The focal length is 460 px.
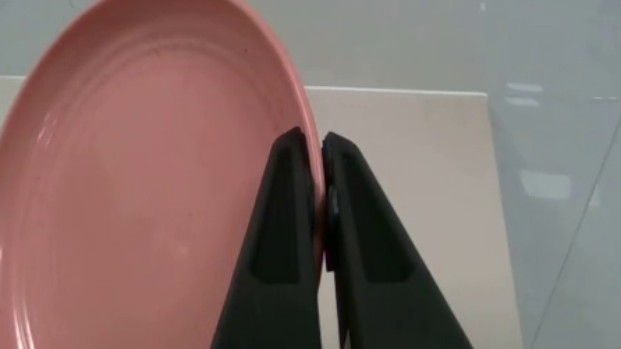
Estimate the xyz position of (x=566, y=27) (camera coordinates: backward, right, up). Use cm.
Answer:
(-54.2, 29.9, 17.4)

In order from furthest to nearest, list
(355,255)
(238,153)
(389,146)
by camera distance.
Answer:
(389,146) → (238,153) → (355,255)

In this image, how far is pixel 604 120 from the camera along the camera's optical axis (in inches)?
23.65

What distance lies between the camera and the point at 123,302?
0.16 metres

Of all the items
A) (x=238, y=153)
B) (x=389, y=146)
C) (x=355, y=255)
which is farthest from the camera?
(x=389, y=146)

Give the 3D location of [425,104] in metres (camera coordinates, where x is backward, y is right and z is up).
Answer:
(-0.582, 0.144, 0.088)

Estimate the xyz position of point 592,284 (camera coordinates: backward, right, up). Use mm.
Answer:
(-774, 461, -180)

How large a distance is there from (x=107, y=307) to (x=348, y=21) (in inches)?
20.02

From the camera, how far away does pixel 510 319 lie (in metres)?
0.34

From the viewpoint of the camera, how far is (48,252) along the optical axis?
0.18 m

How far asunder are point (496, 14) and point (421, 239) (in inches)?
12.50

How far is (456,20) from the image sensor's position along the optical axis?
0.56 metres

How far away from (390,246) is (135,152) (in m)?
0.12

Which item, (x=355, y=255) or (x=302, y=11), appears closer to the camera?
(x=355, y=255)

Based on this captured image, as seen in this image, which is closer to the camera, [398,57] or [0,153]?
[0,153]

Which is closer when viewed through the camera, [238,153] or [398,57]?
[238,153]

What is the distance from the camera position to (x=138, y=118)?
168mm

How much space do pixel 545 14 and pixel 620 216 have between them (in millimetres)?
338

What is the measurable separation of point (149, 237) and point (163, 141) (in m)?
0.04

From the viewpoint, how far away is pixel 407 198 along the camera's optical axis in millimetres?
442

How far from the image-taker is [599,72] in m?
0.57

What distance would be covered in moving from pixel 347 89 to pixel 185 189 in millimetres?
494

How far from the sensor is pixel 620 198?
66.8cm
